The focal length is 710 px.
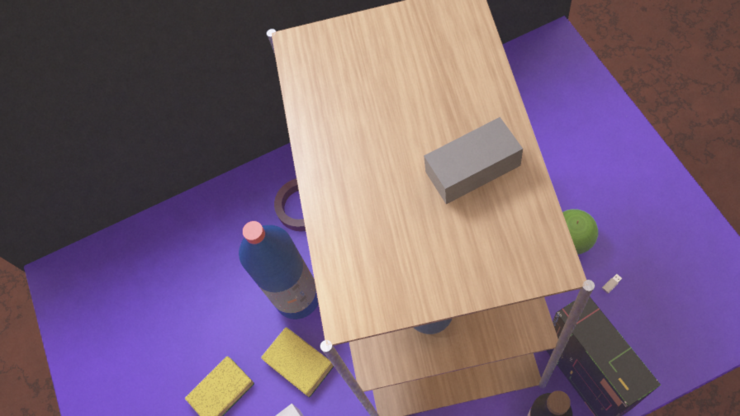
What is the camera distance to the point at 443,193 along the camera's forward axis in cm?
80.1

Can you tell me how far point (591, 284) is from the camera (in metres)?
0.754

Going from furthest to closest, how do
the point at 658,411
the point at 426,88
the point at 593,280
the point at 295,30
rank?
1. the point at 658,411
2. the point at 593,280
3. the point at 295,30
4. the point at 426,88

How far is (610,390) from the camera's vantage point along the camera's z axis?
102.5 centimetres

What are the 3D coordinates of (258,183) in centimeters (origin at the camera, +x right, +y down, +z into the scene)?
(-22.6, -5.0, 145.1)

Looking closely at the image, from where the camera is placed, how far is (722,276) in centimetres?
125.6

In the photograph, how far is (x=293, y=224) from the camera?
54.15 inches

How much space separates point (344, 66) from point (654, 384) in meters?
0.613

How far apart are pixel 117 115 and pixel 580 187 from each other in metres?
0.848

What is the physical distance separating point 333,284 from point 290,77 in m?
0.290

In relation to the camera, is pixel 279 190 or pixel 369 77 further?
pixel 279 190

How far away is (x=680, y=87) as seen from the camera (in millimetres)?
2278

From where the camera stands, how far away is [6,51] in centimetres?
100.1

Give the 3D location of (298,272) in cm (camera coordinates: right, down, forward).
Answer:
(-11.7, 10.6, 117.1)

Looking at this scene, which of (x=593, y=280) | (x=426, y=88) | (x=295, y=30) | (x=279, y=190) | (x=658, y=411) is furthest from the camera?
(x=658, y=411)

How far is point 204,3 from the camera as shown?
1083 mm

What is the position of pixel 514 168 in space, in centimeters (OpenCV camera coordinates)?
(16.7, -4.5, 82.3)

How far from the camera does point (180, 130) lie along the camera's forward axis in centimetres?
130.2

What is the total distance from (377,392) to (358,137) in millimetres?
549

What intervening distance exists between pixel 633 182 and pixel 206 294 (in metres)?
0.840

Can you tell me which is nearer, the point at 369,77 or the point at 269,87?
the point at 369,77

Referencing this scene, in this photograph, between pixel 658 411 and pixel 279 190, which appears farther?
pixel 658 411

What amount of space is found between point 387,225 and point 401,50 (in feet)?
0.805
